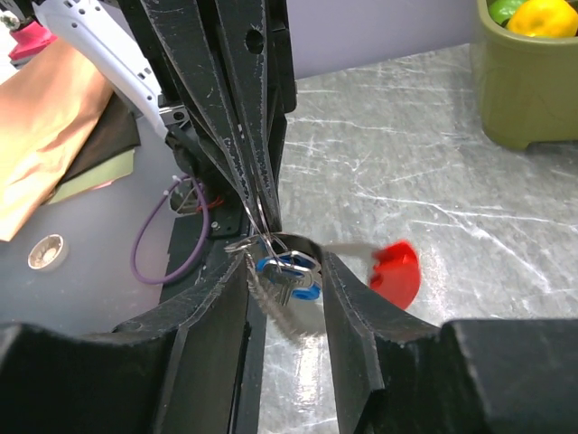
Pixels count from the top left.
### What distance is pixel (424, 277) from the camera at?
Approximately 41.0 centimetres.

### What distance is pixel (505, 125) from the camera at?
45.3 centimetres or so.

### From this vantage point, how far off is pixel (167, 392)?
I'd estimate 6.1 centimetres.

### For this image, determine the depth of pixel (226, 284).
Its depth is about 10.6 centimetres.

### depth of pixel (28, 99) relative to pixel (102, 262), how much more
by 22.8 centimetres

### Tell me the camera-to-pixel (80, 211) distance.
About 63.9 centimetres from the camera.

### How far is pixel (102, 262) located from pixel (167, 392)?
It comes to 56.7 centimetres.

